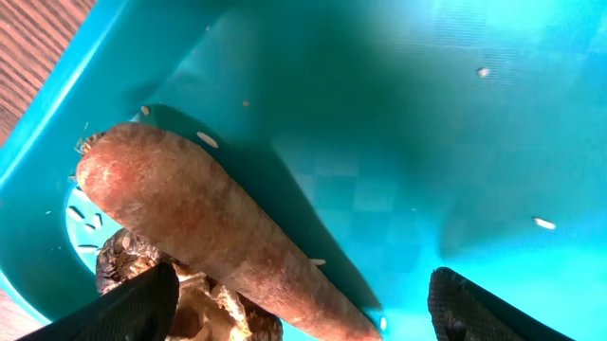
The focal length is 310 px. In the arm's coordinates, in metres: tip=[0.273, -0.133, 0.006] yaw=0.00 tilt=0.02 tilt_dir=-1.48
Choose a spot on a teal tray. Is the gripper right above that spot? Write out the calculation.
Teal tray: at (401, 116)
Spot straight below the gripper: (301, 280)
Error right in the picture: about 0.027 m
Error up in the picture: about 0.049 m
Picture right, in the arm's axes = (cos(yaw), sin(yaw)) = (cos(0.00), sin(0.00)) = (1.000, 0.000)
Picture up, in the arm's axes = (-sin(yaw), cos(yaw)) = (0.000, 1.000)
Move = error right * picture right + error up * picture up = 0.027 * (1.000, 0.000) + 0.049 * (0.000, 1.000) = (0.027, 0.049) m
Target = tip + move = (0.273, -0.133) + (0.027, 0.049) = (0.300, -0.084) m
Distance to move = sqrt(0.027^2 + 0.049^2) = 0.056 m
Lined up (within 0.02 m)? 0.056 >= 0.02, so no
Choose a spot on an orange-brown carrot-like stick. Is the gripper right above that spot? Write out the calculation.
Orange-brown carrot-like stick: at (153, 179)
Spot straight below the gripper: (301, 280)
Error right in the picture: about -0.033 m
Error up in the picture: about 0.041 m
Picture right, in the arm's axes = (cos(yaw), sin(yaw)) = (cos(0.00), sin(0.00)) = (1.000, 0.000)
Picture up, in the arm's axes = (-sin(yaw), cos(yaw)) = (0.000, 1.000)
Move = error right * picture right + error up * picture up = -0.033 * (1.000, 0.000) + 0.041 * (0.000, 1.000) = (-0.033, 0.041) m
Target = tip + move = (0.273, -0.133) + (-0.033, 0.041) = (0.240, -0.092) m
Distance to move = sqrt((-0.033)^2 + 0.041^2) = 0.053 m
Lined up (within 0.02 m)? 0.053 >= 0.02, so no
